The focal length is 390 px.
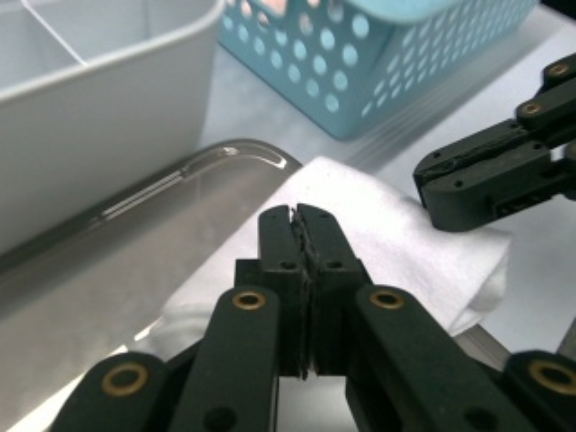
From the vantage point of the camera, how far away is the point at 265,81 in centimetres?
25.1

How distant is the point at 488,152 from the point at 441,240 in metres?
0.04

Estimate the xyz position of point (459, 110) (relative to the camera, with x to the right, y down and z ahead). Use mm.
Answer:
(118, -73, 282)

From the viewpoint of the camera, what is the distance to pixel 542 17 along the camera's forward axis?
39.9 cm

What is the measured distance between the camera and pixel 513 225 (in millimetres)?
231

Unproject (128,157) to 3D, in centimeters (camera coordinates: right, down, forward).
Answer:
(-6.8, -2.5, 16.1)

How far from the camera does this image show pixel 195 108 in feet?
0.57

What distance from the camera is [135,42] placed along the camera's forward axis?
209 millimetres

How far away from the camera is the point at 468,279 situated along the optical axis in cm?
13.9

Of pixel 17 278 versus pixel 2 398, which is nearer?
pixel 2 398

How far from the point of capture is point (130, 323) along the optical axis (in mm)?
149

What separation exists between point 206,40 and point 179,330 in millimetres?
105

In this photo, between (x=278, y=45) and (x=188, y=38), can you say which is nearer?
(x=188, y=38)

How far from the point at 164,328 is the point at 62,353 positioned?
0.176 feet

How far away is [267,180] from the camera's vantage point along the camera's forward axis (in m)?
0.20

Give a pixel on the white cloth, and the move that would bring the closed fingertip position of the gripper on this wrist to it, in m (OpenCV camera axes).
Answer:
(400,234), offset (0.042, -0.001, 0.036)

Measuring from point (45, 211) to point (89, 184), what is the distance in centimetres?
2.0

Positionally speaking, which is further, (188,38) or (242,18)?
(242,18)
